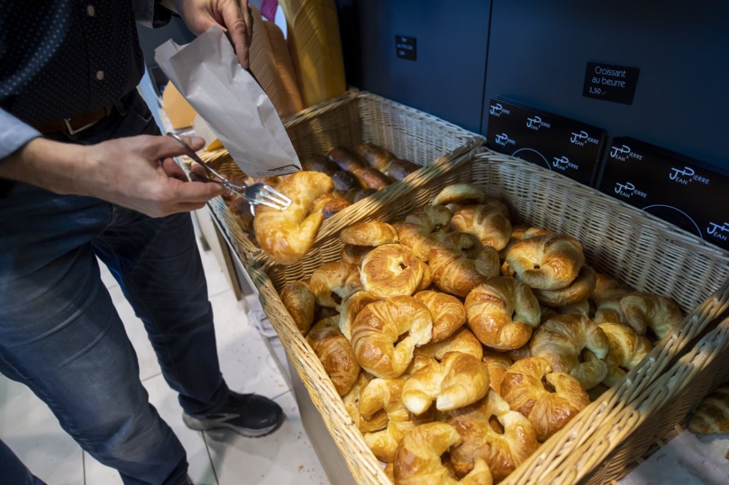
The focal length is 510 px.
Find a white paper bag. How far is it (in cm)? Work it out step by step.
Location: (230, 102)
Edges: (171, 40), (287, 172)
Size in pixels = √((287 − 171)² + (172 − 40)²) = 176 px
True size ≈ 22.0 cm
Depth = focal length × true size ÷ size in pixels = 510 × 22.0 ÷ 176 = 63.8 cm
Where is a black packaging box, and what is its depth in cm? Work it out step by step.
Location: (544, 138)
Edges: (489, 118), (598, 160)
Size in pixels = √((598 − 489)² + (160 − 118)²) = 117 px
True size ≈ 19.9 cm
Depth = focal length × true size ÷ size in pixels = 510 × 19.9 ÷ 117 = 86.7 cm
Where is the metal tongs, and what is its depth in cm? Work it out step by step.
Location: (237, 189)
Edges: (167, 133), (285, 209)
Size in pixels = √((285 − 167)² + (209 − 133)²) = 140 px
True size ≈ 18.5 cm
Depth = focal length × true size ÷ size in pixels = 510 × 18.5 ÷ 140 = 67.4 cm
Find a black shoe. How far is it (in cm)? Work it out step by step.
Location: (240, 416)
Edges: (182, 420), (283, 413)
Size in pixels = √((283 − 182)² + (420 − 413)²) = 101 px
True size ≈ 22.0 cm
Depth = focal length × true size ÷ size in pixels = 510 × 22.0 ÷ 101 = 111.1 cm
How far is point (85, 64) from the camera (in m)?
0.600
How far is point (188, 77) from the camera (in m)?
0.633
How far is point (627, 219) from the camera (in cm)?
76.5
